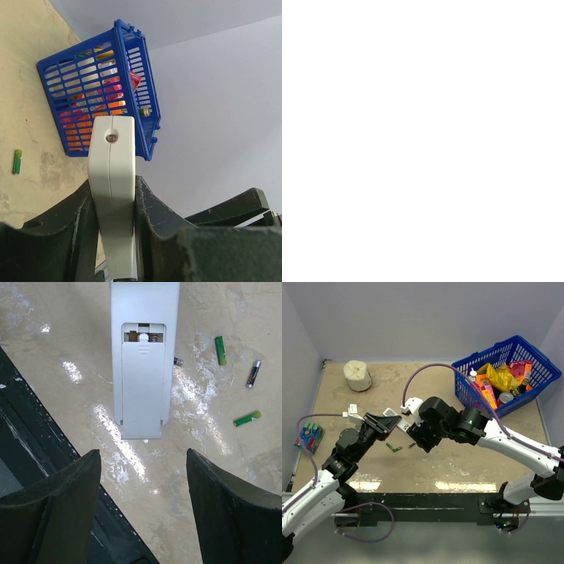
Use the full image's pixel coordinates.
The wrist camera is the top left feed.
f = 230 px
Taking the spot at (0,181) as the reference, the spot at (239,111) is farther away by 0.46 m.
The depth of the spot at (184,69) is 0.88 m.
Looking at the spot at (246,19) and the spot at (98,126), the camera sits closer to the spot at (98,126).
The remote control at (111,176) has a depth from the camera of 0.09 m.
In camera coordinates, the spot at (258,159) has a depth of 0.76 m.
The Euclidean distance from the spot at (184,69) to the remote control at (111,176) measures 0.86 m.
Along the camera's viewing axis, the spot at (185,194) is 0.80 m out.
